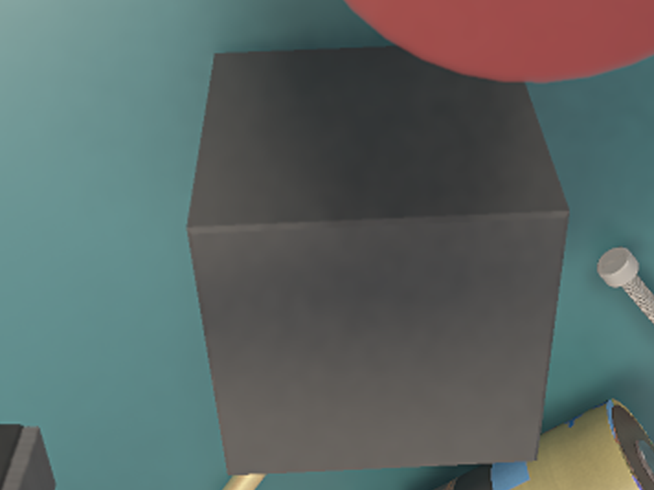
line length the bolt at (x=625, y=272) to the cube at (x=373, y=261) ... 8 centimeters
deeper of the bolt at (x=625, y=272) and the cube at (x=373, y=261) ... The bolt
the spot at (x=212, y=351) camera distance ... 15 centimeters
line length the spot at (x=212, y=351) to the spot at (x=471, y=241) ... 4 centimeters
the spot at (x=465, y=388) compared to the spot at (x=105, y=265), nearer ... The spot at (x=465, y=388)
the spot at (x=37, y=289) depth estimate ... 21 centimeters
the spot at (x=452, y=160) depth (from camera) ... 14 centimeters
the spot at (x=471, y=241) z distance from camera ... 13 centimeters
